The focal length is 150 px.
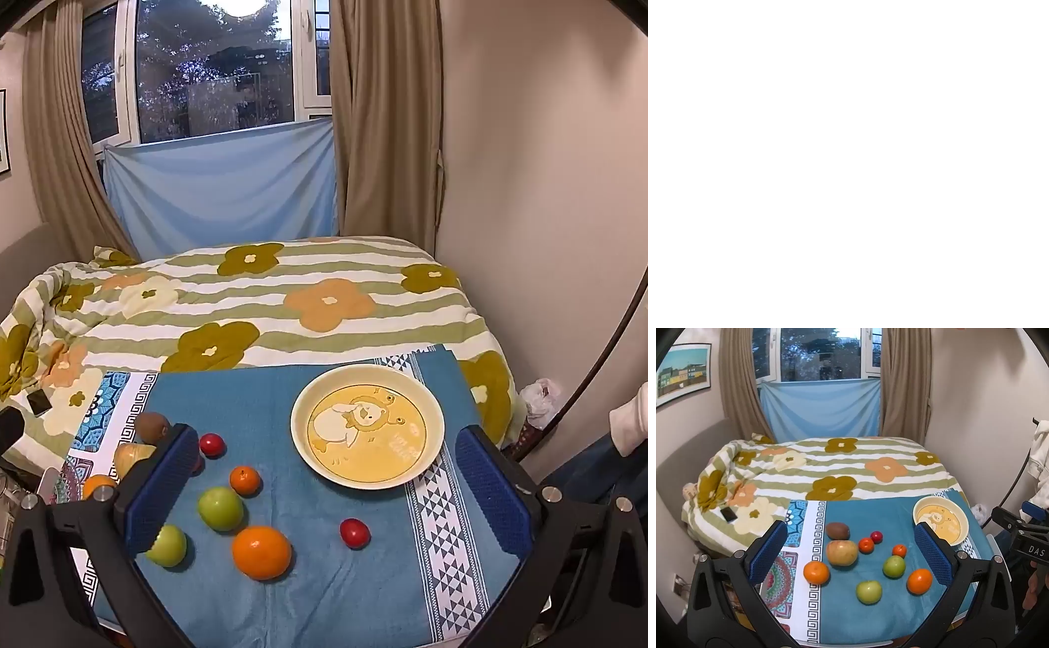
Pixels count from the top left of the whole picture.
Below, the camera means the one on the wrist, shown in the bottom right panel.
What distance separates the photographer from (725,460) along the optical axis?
0.754 meters

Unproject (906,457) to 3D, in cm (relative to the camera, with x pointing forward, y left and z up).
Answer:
(110.0, -42.4, 16.7)

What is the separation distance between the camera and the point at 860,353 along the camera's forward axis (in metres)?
1.086

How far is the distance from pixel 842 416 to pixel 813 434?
1.210 ft

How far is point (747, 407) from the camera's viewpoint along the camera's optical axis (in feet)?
3.956

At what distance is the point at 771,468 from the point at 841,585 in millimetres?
974

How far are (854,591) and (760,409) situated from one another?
66.99 inches

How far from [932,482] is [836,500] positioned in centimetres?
58.8

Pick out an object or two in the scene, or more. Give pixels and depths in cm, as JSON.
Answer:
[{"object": "floral quilt", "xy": [828, 466], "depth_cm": 102.7}, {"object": "tiny red plum", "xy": [876, 537], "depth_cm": 36.5}, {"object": "fuzzy brown kiwi", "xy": [837, 530], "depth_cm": 37.0}, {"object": "plush blue cloth", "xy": [876, 520], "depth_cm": 43.9}, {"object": "big yellow-red apple", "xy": [842, 552], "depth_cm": 28.9}, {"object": "small tangerine", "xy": [866, 545], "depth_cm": 34.0}]

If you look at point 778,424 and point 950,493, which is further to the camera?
point 778,424

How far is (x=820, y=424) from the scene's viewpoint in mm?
1489

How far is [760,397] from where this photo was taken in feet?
4.119

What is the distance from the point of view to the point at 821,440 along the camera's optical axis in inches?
51.31

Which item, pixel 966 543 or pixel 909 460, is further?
pixel 909 460

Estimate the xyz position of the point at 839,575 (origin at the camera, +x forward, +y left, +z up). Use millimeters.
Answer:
(299, 29, -223)

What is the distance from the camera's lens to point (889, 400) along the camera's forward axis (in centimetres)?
130.1

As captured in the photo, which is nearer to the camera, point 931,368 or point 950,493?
point 950,493

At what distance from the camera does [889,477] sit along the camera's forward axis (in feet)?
2.974
